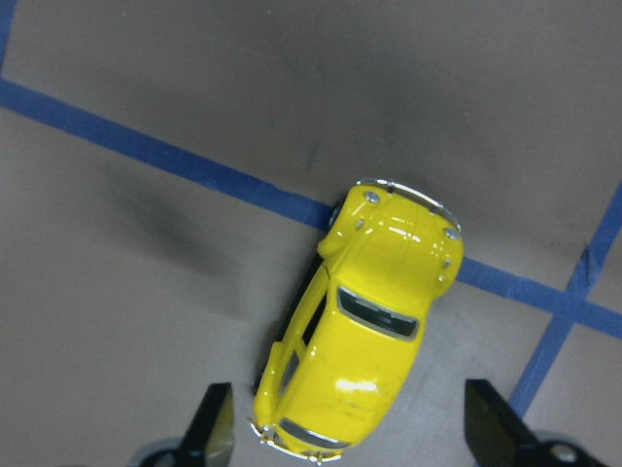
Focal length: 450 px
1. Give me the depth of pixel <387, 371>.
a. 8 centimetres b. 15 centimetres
b
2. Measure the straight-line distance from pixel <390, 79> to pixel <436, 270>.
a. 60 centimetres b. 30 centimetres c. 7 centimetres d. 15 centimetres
c
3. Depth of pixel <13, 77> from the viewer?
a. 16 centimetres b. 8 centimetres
a
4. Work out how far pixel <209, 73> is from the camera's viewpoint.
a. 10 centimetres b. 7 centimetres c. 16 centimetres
c
